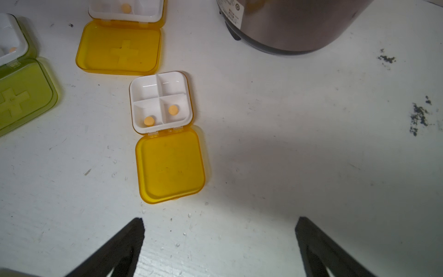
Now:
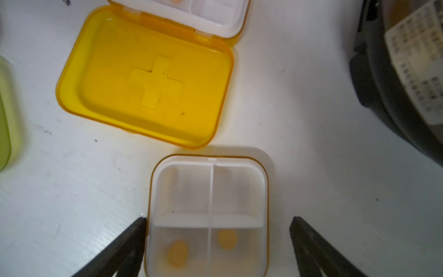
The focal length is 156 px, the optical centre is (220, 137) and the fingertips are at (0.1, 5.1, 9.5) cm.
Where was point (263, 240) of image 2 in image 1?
[187, 98]
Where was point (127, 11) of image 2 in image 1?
[103, 21]
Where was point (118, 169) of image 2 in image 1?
[113, 95]
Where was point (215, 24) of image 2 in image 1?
[148, 16]
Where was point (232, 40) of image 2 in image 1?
[159, 23]
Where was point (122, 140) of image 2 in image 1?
[112, 81]
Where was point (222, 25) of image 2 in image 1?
[152, 16]
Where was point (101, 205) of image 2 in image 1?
[107, 112]
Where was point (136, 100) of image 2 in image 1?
[115, 62]
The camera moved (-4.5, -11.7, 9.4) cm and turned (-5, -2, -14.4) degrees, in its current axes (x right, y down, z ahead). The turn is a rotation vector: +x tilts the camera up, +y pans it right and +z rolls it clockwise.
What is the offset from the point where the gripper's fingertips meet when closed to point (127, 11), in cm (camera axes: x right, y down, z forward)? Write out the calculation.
Same point in image 1: (103, 21)
Lens distortion: small, but non-square pixels can throw off triangulation
Estimated depth ≈ 10.3 cm
Right of the camera ≈ -6.1 cm
Down from the camera ≈ -7.7 cm
Offset = (right, down, depth) - fingertips = (-6.1, -7.7, 10.3) - (0.1, 5.1, 9.5) = (-6.2, -12.8, 0.8) cm
If I closed now, would that point be between the fingertips? no
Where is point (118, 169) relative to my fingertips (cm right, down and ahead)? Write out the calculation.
Same point in image 1: (113, 95)
Lens distortion: small
With the camera's turn undone = (113, 95) rotated by (5, 2, 14.4) degrees = (133, 56)
Shift in y = 56 - 169 = -113 px
Pixels from centre = 56 - 137 = -81 px
Depth = (focal length * move down - pixels from centre * move ahead) / shift = (156 * (-11.7) - (-81) * 9.4) / (-113) = (-1825.2 - (-761.4)) / (-113) = -1063.8 / (-113) = 9.4 cm
Right of the camera = (x - centre x) * depth / focal length = (118 - 220) * 9.4 / 156 = -6.1 cm
Down from the camera = (y - centre y) * depth / focal length = (169 - 137) * 9.4 / 156 = 1.9 cm
Offset = (right, down, depth) - fingertips = (-6.1, 1.9, 9.4) - (0.1, 5.1, 9.5) = (-6.2, -3.2, -0.1) cm
If I closed now, would that point be between the fingertips? no
